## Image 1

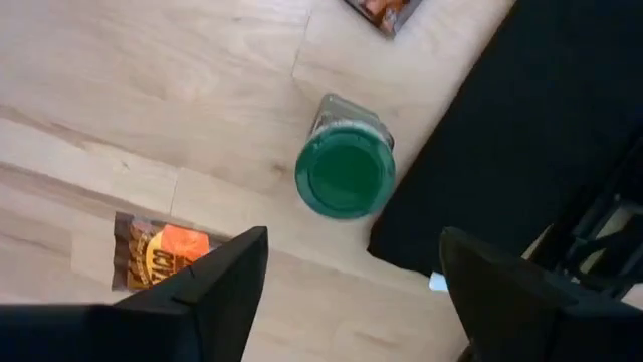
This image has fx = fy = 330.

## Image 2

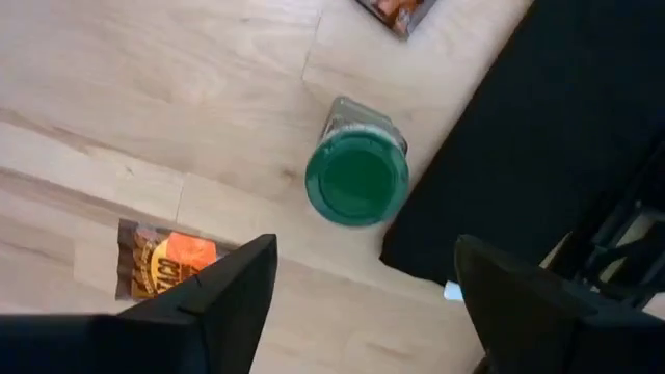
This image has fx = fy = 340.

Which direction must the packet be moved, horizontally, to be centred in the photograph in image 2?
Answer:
right
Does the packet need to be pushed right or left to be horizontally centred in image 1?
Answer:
right
